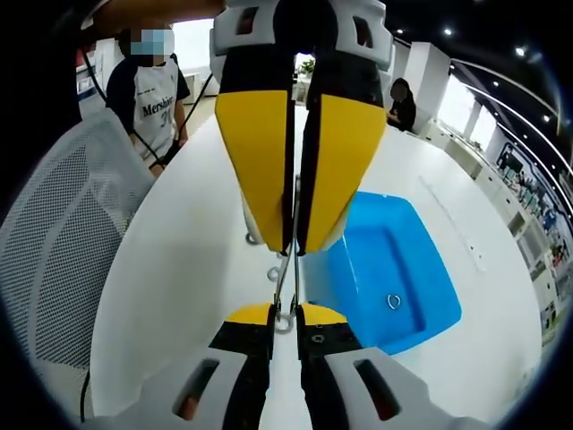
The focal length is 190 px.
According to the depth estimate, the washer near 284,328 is 145 mm from the camera.
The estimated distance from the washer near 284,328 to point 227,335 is 92 mm.
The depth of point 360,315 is 115 mm.
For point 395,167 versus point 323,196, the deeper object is point 395,167.
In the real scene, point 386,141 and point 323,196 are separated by 645 mm, point to point.
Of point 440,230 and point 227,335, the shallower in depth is point 227,335.
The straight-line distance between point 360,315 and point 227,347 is 94 mm.
